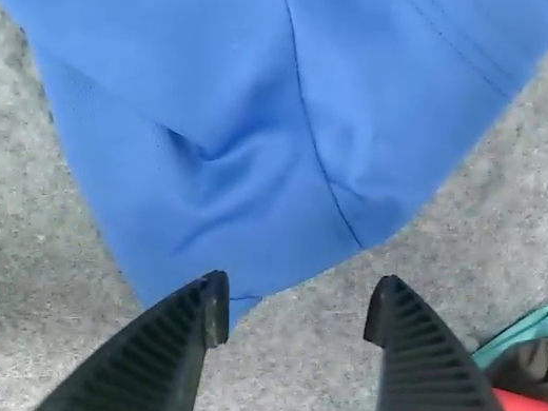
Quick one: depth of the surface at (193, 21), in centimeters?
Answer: 17.8
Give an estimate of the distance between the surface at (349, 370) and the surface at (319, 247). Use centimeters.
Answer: 7.6
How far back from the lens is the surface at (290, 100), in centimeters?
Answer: 19.4
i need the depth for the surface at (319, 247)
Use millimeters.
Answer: 222
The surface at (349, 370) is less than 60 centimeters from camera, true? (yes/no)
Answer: Yes.
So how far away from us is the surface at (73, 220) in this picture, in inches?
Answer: 7.8
